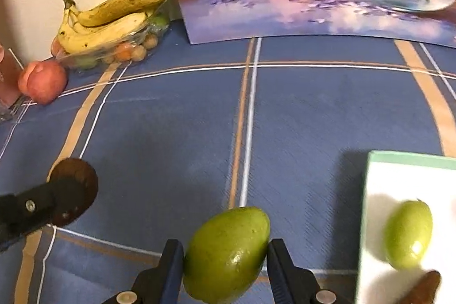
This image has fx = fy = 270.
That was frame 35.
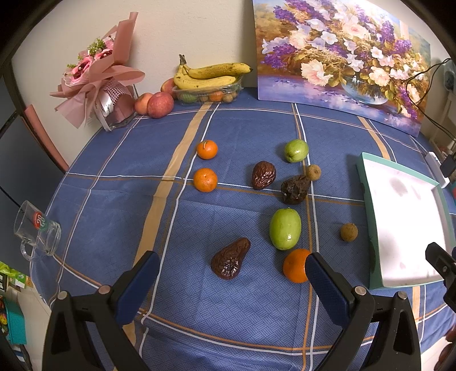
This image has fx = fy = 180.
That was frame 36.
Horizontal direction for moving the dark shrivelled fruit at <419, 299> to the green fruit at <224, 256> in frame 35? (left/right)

left

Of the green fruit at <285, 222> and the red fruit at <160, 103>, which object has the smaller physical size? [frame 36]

green fruit

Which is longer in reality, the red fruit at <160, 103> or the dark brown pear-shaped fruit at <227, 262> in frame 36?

red fruit

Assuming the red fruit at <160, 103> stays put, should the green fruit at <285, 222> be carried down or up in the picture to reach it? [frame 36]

up

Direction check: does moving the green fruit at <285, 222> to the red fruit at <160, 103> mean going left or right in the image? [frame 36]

left

